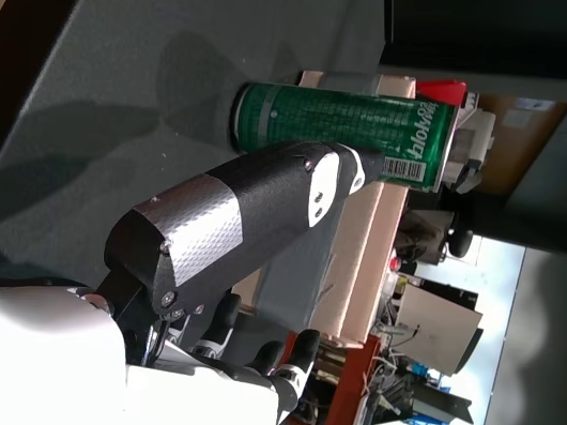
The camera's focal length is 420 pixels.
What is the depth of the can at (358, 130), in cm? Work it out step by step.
True size ≈ 13.0 cm
Edge pixels: (234, 103), (448, 150)
Size in the image = √((448 − 234)² + (150 − 103)²) = 219 px
Depth = focal length × true size / size in the image = 420 × 13.0 / 219 = 24.9 cm
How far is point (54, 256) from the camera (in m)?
0.171
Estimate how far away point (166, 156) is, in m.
0.222
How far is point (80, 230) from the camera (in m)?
0.180
